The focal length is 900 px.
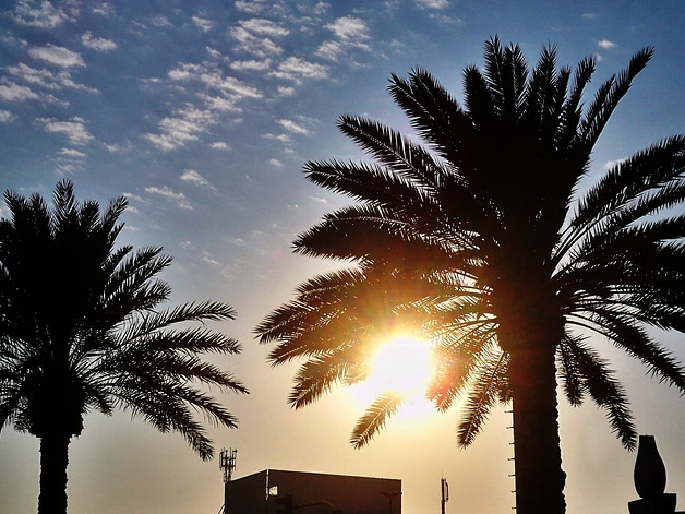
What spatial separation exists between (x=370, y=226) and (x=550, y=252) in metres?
3.59

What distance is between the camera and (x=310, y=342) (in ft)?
62.3

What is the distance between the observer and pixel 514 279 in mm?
16853

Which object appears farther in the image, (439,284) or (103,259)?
(103,259)

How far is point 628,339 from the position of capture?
18.6 m

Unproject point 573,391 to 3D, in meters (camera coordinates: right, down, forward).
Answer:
(6.01, 3.49, 23.29)

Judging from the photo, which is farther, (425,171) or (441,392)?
(441,392)

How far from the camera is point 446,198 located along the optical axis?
1735cm

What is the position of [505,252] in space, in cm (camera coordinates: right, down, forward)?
(308, -8, 1700)

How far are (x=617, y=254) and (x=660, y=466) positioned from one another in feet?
13.4

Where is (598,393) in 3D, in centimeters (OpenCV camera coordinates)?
(633, 337, 2212)

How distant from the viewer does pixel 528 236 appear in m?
17.0

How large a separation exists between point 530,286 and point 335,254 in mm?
3895

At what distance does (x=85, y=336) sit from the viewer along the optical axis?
23.2m

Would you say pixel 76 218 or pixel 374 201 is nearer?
pixel 374 201

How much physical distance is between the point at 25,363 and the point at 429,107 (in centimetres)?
1222

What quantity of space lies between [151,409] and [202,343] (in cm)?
223

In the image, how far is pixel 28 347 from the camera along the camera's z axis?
22.7 metres

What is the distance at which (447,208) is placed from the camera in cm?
1727

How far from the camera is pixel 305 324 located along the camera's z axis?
18913 mm

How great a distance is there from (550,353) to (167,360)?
1123cm
